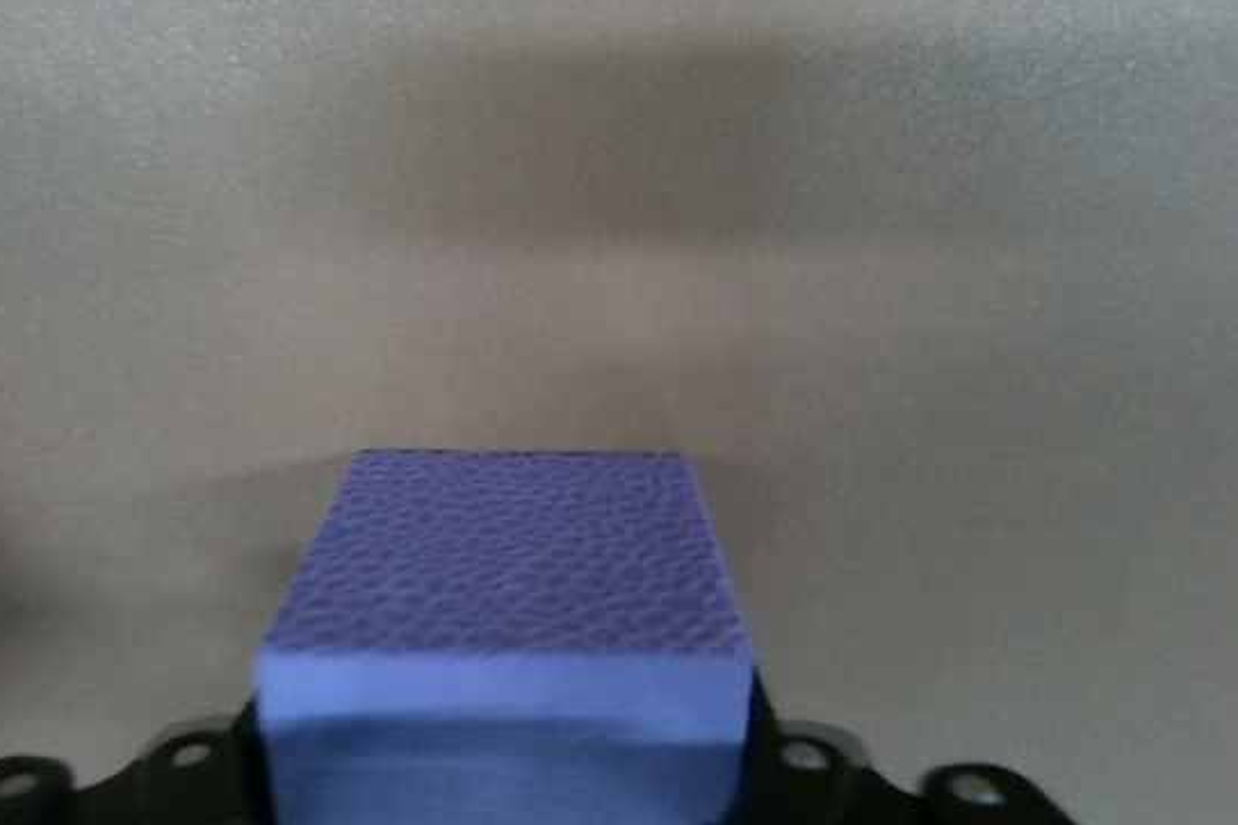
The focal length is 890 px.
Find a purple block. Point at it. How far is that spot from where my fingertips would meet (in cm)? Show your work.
Where the fingertips would meet: pixel (521, 699), depth: about 16.4 cm
Purple block: pixel (507, 652), depth: about 10.9 cm
Ahead = object depth - fingertip depth = 10.9 - 16.4 = -5.5 cm
Right of the fingertips: about 0.2 cm
Down from the fingertips: about -2.7 cm
Total distance = sqrt(ahead^2 + right^2 + down^2) = sqrt((-5.5)^2 + 0.2^2 + (-2.7)^2) = 6.1 cm
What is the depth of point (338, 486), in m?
0.16
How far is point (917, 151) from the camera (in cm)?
14.8
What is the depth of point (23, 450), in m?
0.16
